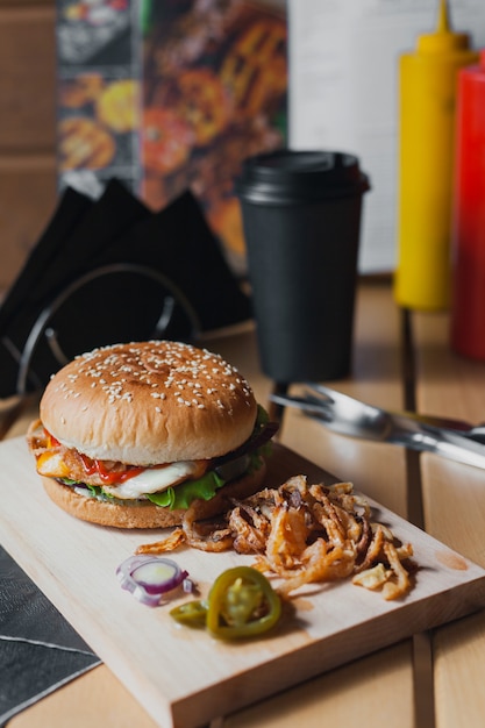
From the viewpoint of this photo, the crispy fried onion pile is 75 centimetres away.
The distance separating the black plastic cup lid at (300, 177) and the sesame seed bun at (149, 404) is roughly 24 centimetres.
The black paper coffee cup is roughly 7 centimetres across.
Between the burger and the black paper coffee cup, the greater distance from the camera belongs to the black paper coffee cup.
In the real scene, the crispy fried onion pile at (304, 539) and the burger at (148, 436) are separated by 10 centimetres, point to point.
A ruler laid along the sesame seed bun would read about 11 centimetres.
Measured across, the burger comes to 13 centimetres.
